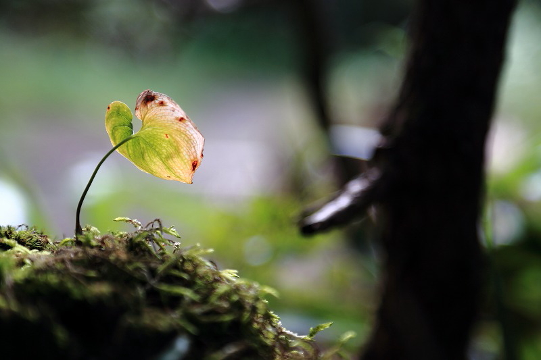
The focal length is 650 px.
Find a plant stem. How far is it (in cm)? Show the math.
Position in the image: (90, 182)
Opposite edges: (75, 236), (132, 135)
Apparent span = √((132 − 75)² + (236 − 135)²) = 116 px
Actual span ≈ 4.3 cm
Depth = focal length × actual span / apparent span = 650 × 4.3 / 116 = 24.1 cm
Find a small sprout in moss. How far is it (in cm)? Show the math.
Position in the image: (152, 138)
Opposite edges: (78, 204), (191, 121)
Apparent span = √((191 − 78)² + (204 − 121)²) = 140 px
Actual span ≈ 5.4 cm
Depth = focal length × actual span / apparent span = 650 × 5.4 / 140 = 25.1 cm
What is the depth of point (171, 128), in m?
0.242
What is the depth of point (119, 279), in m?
0.210
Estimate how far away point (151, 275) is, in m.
0.218
